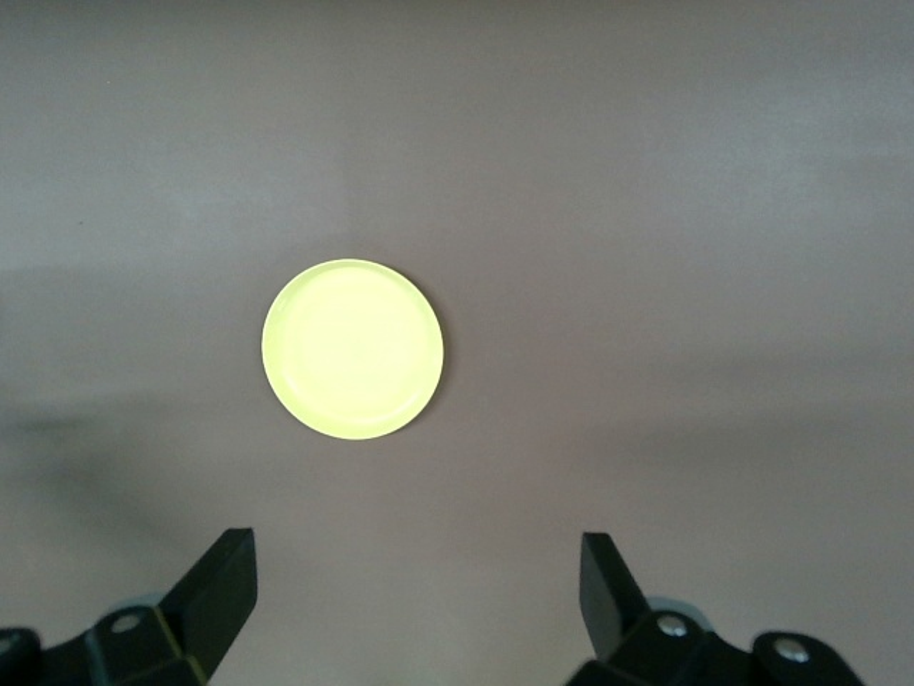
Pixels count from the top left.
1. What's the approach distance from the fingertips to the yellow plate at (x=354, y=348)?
It's 406 mm.
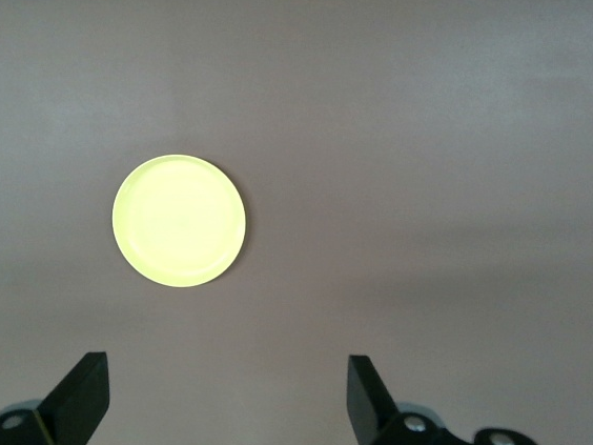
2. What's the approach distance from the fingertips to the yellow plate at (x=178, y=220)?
It's 407 mm.
